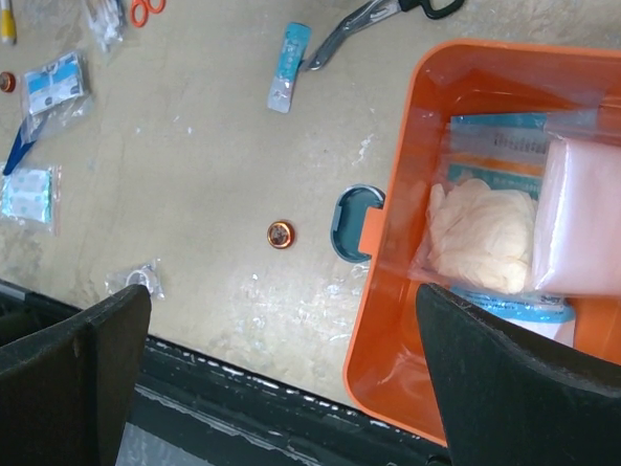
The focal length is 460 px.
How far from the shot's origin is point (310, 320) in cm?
42.4

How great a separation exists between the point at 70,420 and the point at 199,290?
38.9cm

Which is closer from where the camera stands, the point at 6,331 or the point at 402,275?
the point at 402,275

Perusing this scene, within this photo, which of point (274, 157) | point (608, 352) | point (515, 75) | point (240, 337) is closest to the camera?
point (515, 75)

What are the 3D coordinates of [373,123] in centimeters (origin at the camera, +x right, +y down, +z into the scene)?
(5.2, -9.2, 38.7)

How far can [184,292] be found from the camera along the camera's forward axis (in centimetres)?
48.3

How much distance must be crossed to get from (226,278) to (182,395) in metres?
0.148

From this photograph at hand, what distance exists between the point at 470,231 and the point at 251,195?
20.4cm

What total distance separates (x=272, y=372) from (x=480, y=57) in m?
0.329

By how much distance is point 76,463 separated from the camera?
0.309 feet

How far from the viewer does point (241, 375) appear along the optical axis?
45.8cm

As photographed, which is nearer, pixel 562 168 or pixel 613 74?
pixel 613 74

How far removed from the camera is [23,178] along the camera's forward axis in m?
0.575

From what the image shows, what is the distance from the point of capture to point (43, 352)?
3.34 inches

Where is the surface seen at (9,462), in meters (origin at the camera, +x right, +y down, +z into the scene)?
(-0.050, 0.038, 0.071)

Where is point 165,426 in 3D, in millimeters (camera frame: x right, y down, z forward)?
(-163, 218, 498)

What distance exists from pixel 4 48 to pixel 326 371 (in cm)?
57.6

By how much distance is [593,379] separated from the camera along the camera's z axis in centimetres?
7.2

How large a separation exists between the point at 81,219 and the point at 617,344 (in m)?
0.546

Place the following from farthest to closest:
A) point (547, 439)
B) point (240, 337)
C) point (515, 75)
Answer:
point (240, 337)
point (515, 75)
point (547, 439)

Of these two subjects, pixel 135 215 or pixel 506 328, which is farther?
pixel 135 215

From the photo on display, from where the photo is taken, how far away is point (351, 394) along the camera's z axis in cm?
27.5

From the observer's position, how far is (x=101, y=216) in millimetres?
526
